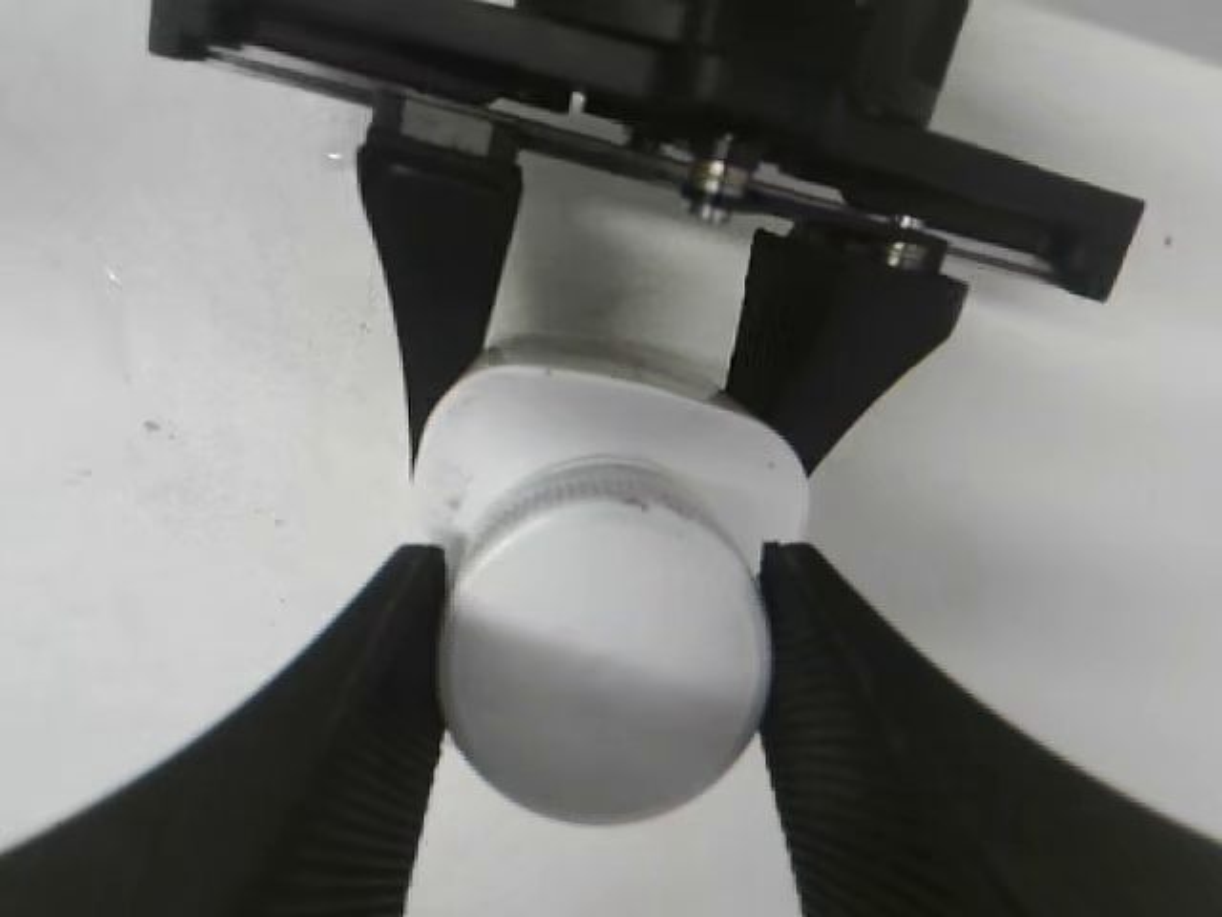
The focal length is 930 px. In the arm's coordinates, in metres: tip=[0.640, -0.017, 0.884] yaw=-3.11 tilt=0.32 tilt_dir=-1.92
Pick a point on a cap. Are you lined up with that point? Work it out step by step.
Cap: pixel (604, 660)
Where the gripper would land: (606, 619)
Gap right in the picture ≈ -0.003 m
Gap up in the picture ≈ 0.003 m
Picture right, in the arm's axes = (cos(yaw), sin(yaw)) = (cos(-3.11), sin(-3.11)) = (-1.000, -0.032)
Picture up, in the arm's axes = (-sin(yaw), cos(yaw)) = (0.032, -1.000)
Move = gap right × picture right + gap up × picture up = -0.003 × (-1.000, -0.032) + 0.003 × (0.032, -1.000) = (0.003, -0.003) m
Goal = tip + move = (0.640, -0.017) + (0.003, -0.003) = (0.643, -0.020) m
Distance to move = √(0.003² + (-0.003)²) = 0.004 m
Lined up (within 0.02 m)? 0.004 < 0.02, so yes
